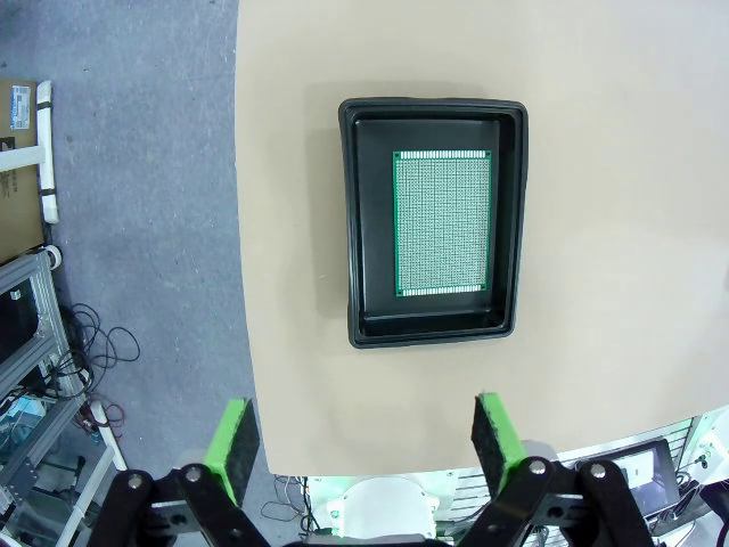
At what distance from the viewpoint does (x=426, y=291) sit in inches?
13.53

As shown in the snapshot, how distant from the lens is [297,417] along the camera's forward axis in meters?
0.385

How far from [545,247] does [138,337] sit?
4.512 ft

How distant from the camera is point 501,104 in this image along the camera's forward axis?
264mm

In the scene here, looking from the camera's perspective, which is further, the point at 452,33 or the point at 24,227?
the point at 24,227

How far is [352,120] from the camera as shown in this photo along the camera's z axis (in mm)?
269

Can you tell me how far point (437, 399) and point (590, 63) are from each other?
0.346m

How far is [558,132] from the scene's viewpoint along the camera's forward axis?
0.304 meters

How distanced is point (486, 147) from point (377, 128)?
0.088 metres

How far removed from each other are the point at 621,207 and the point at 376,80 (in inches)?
9.91

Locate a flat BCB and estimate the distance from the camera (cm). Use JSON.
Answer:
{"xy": [441, 223], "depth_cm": 32.5}

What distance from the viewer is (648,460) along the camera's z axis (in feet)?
2.022

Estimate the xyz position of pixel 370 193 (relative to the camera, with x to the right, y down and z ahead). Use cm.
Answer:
(0.5, -6.6, 31.2)

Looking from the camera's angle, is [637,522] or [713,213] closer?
[637,522]

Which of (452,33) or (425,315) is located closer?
(452,33)

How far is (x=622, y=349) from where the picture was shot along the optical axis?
1.267ft

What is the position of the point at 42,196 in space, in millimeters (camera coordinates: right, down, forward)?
(-1089, -278, 1061)

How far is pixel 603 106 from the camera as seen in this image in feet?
0.974
